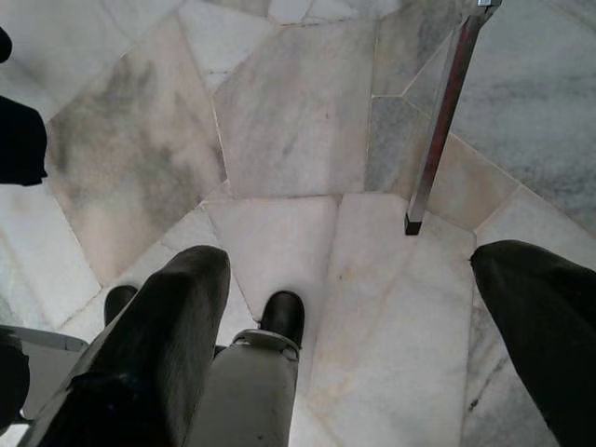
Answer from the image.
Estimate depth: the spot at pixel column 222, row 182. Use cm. 67.3 cm
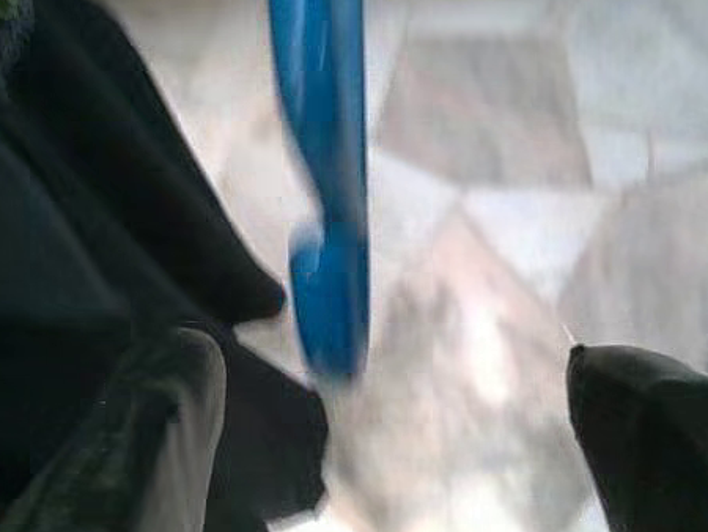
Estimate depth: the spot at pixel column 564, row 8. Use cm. 96.7 cm
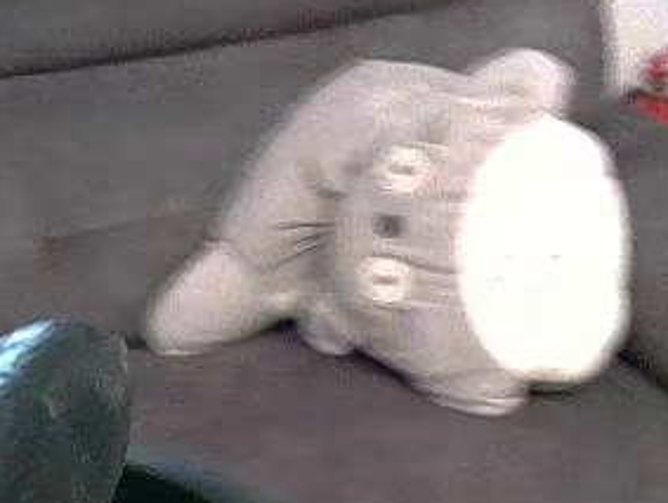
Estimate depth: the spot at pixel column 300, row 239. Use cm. 97.1 cm
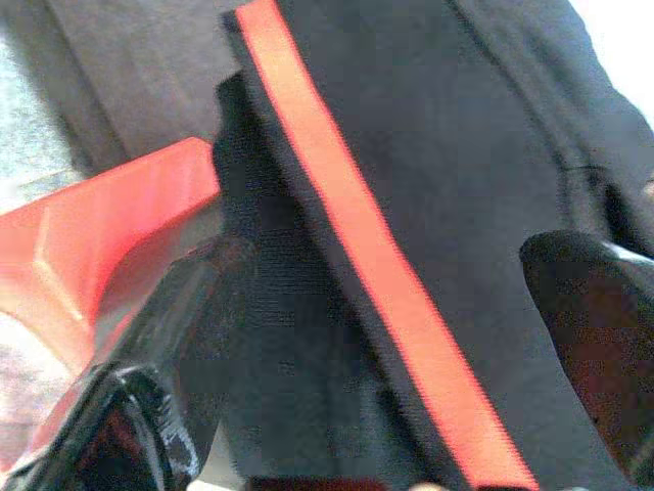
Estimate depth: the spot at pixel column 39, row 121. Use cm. 66.7 cm
